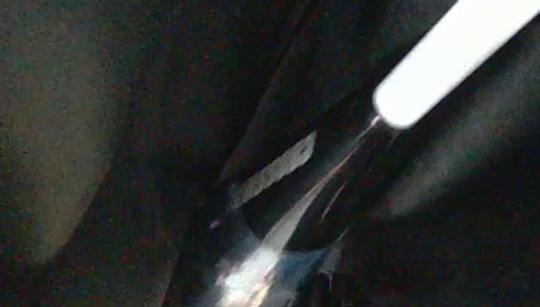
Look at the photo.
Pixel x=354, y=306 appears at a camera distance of 4.5 inches.
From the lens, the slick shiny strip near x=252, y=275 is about 5.3 inches away.
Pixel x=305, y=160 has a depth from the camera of 4.8 inches.
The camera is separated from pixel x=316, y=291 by 5.0 inches.
